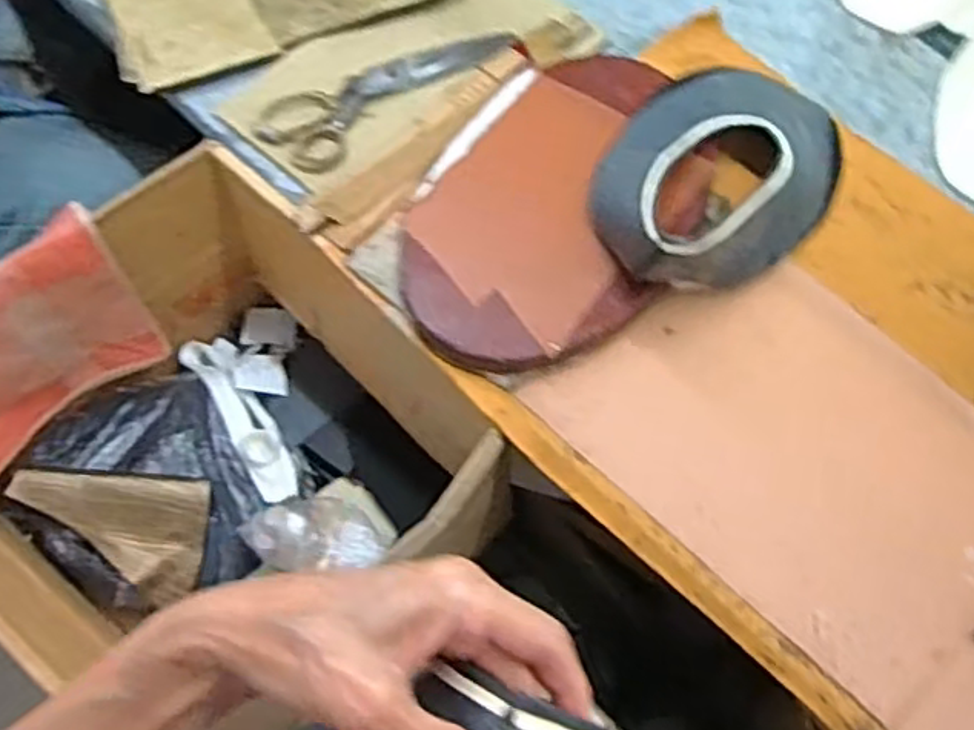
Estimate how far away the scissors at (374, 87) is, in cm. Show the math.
Opposite edges: (257, 142), (525, 46)
True span parallel to the image plane ≈ 24.1 cm
Span in the image = √((525 - 257)² + (142 - 46)²) = 285 px
Focal length ≈ 860 px
Distance = focal length × true span / span in the image = 860 × 24.1 / 285 = 72.7 cm
